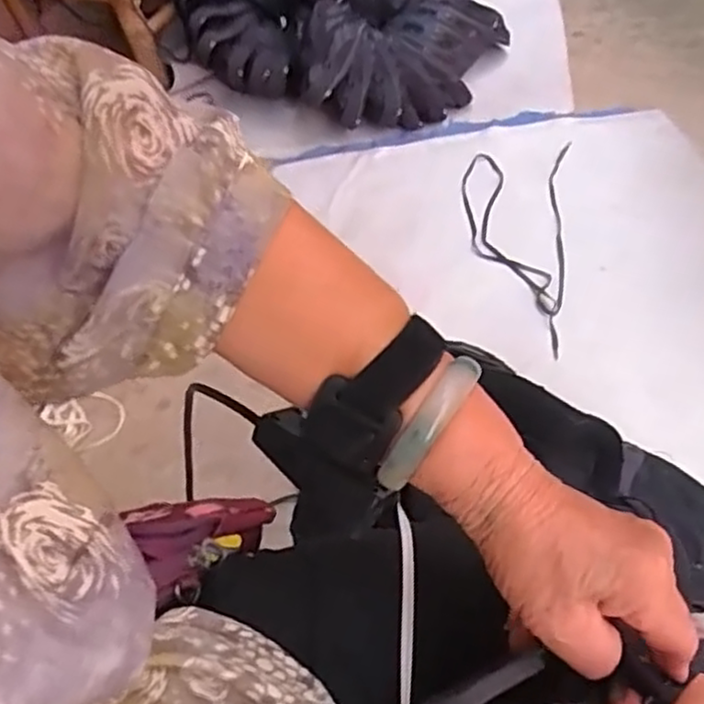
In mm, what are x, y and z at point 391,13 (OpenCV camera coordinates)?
(90, -691, 1458)

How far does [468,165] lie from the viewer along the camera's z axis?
131.4 centimetres

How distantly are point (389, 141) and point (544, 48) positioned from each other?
45.7 centimetres

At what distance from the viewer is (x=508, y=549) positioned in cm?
28.0

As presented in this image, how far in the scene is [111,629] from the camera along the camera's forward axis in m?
0.231

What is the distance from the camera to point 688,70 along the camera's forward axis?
1438 mm

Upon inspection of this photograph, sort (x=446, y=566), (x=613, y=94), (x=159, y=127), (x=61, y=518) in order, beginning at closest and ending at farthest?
(x=61, y=518)
(x=159, y=127)
(x=446, y=566)
(x=613, y=94)

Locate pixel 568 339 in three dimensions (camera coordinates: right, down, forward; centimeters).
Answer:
(33.1, -2.0, 103.1)

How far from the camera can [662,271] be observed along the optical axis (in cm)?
103.9

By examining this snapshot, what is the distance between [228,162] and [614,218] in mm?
987

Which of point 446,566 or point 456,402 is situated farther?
point 446,566

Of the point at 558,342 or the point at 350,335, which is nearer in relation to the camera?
the point at 350,335

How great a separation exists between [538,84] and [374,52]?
1.108ft

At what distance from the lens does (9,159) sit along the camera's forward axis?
9.16 inches

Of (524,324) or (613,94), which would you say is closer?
(524,324)

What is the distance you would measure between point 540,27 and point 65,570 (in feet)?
5.471

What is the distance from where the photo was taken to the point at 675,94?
1332mm

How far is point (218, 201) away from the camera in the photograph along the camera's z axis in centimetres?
28.2

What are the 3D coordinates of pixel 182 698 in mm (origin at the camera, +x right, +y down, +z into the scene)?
(-70, 147, 311)

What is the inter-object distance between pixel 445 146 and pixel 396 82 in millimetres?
169

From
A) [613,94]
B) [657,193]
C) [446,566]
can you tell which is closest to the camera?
[446,566]

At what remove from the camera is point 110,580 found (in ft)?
0.806

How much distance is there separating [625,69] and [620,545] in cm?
148.7
